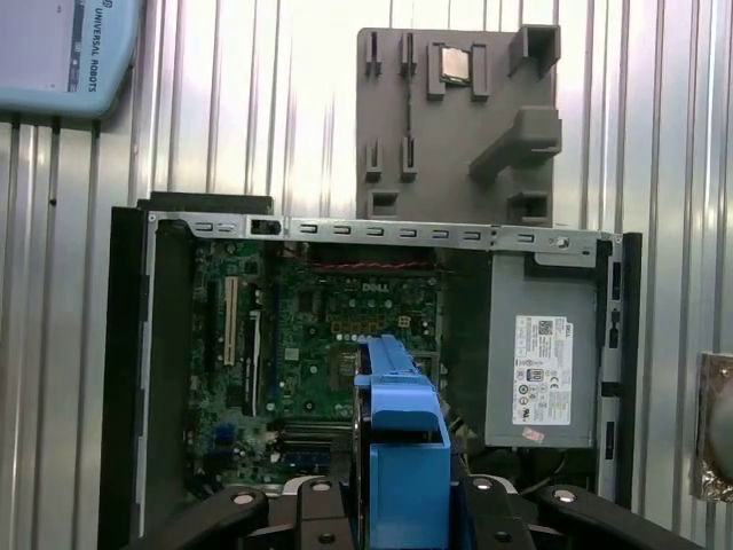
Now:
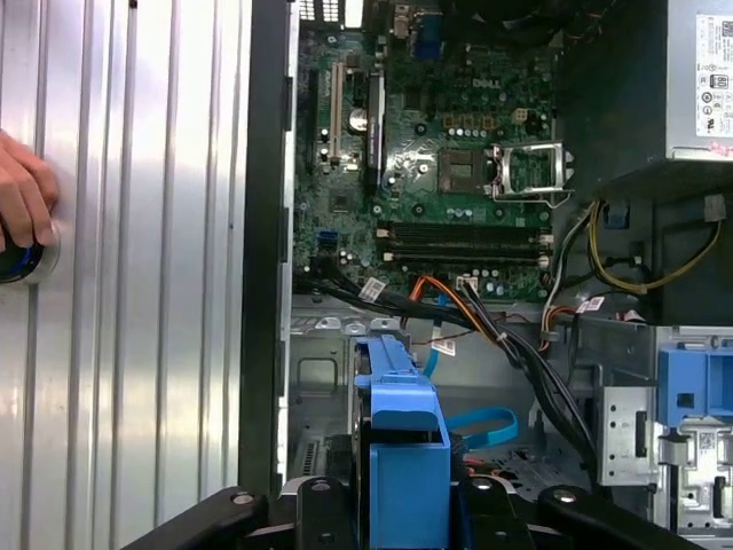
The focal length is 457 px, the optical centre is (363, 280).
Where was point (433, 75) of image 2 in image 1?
[325, 280]
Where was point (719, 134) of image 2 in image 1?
[534, 422]
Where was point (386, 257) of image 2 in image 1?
[273, 458]
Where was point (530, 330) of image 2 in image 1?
hidden
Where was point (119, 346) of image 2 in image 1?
[34, 522]
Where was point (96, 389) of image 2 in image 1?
out of view
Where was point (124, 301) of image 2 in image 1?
[40, 481]
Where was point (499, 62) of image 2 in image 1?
[388, 267]
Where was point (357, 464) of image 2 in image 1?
on the gripper
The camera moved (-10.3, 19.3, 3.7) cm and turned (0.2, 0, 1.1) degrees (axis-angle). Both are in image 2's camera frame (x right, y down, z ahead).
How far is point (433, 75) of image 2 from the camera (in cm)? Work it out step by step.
Same point in image 1: (325, 280)
Lens distortion: small
With the camera's turn undone = (325, 280) rotated by (-0.2, 0, -1.1) degrees = (325, 282)
Shift in y = 282 − 75 = 207 px
Pixels from centre = 282 − 280 = 2 px
Depth = (focal length × move down − pixels from centre × move ahead) / shift = (457 × 19.3 − 2 × 3.7) / 207 = (8820.1 − 7.4) / 207 = 8812.7 / 207 = 42.6 cm
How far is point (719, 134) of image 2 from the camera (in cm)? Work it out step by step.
Same point in image 1: (534, 422)
Lens distortion: small
With the camera's turn undone = (534, 422) rotated by (-0.2, 0, -1.1) degrees = (537, 420)
Shift in y = 420 − 134 = 286 px
Pixels from centre = 420 − 280 = 140 px
Depth = (focal length × move down − pixels from centre × move ahead) / shift = (457 × 19.3 − 140 × 3.7) / 286 = (8820.1 − 518) / 286 = 8302.1 / 286 = 29.0 cm
